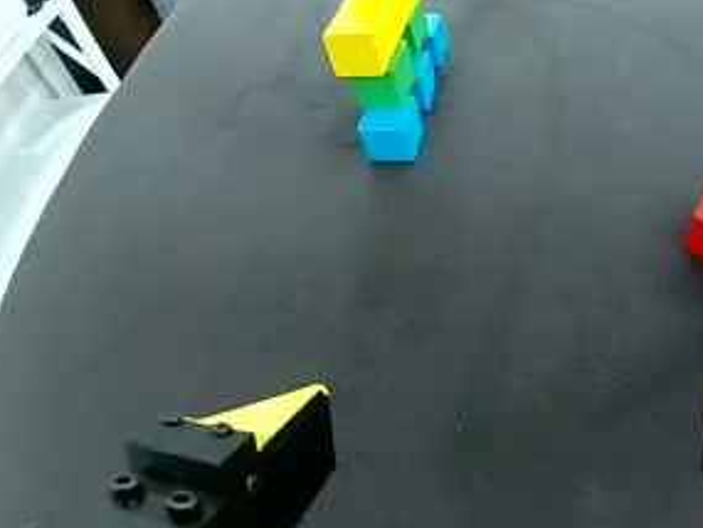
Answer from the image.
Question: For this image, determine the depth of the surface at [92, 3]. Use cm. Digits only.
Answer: 159.6

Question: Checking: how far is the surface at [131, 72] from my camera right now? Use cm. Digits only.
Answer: 49.5

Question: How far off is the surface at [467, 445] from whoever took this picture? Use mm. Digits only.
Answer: 226

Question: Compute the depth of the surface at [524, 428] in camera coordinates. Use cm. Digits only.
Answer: 22.1

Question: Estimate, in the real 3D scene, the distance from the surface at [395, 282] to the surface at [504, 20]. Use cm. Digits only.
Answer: 23.7

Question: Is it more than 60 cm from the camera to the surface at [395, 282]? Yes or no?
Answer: No

